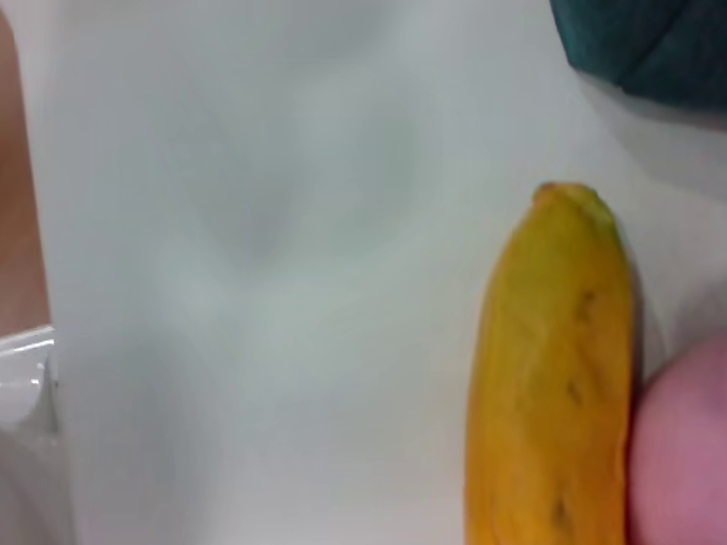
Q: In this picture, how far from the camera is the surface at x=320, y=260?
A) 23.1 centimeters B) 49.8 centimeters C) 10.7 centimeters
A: A) 23.1 centimeters
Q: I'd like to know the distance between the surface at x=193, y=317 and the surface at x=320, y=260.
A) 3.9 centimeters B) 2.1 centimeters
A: A) 3.9 centimeters
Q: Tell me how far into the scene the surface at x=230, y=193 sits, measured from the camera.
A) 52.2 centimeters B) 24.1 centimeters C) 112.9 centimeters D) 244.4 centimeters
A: B) 24.1 centimeters
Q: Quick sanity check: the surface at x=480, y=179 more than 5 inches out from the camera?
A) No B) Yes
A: B) Yes
